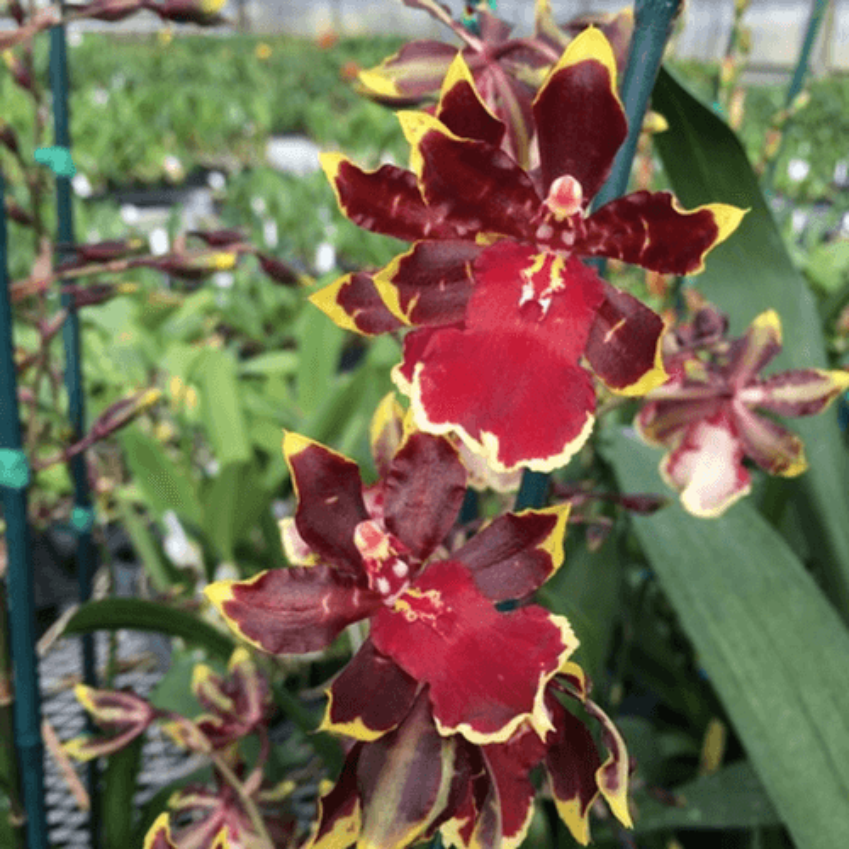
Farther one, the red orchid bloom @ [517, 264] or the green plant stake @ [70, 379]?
the green plant stake
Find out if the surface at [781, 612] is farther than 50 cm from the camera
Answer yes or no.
no
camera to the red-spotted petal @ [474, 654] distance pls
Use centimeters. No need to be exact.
The camera is 23 cm from the red-spotted petal @ [474, 654].
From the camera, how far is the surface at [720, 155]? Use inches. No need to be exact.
Approximately 14 in.
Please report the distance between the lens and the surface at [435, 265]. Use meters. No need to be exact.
The camera is 0.23 m from the surface at [435, 265].
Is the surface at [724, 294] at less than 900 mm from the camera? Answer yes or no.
yes
